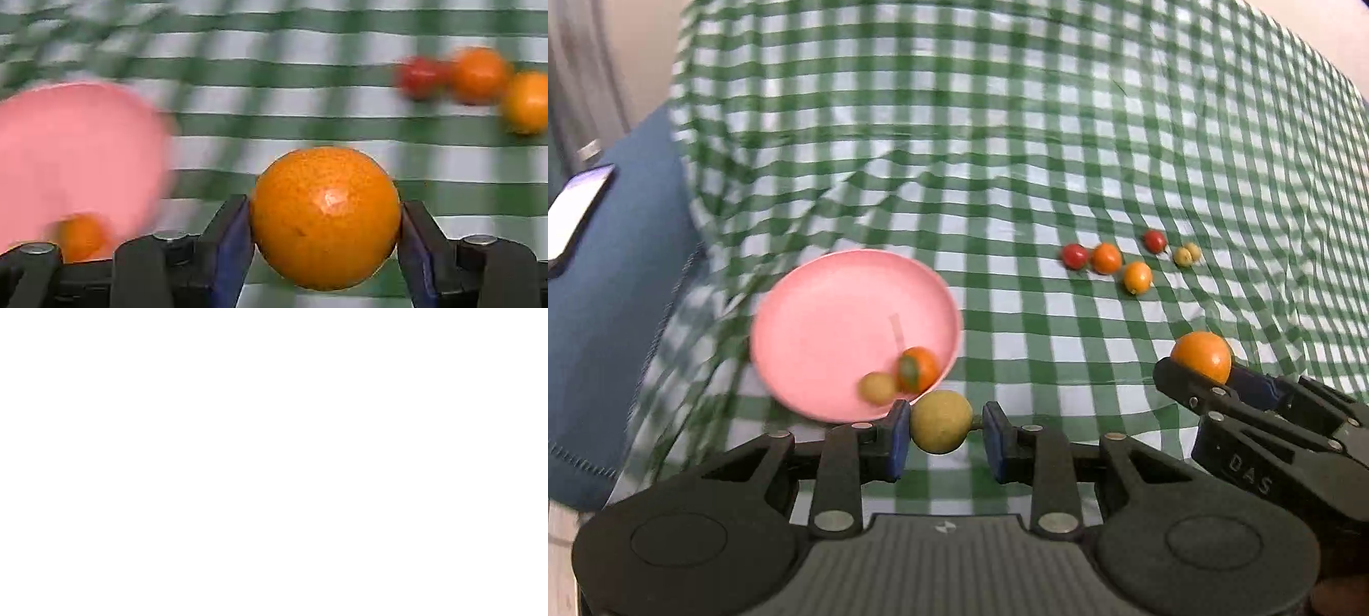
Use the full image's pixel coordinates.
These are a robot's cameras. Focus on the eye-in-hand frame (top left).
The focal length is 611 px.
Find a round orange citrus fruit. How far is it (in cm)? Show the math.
Location: (324, 216)
Endpoints: (324, 147), (324, 291)
Apparent span = 291 - 147 = 144 px
True span: about 3.3 cm
Distance = focal length * true span / apparent span = 611 * 3.3 / 144 = 14.0 cm
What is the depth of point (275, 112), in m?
0.43
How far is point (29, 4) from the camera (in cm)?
58.9
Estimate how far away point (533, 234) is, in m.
0.32
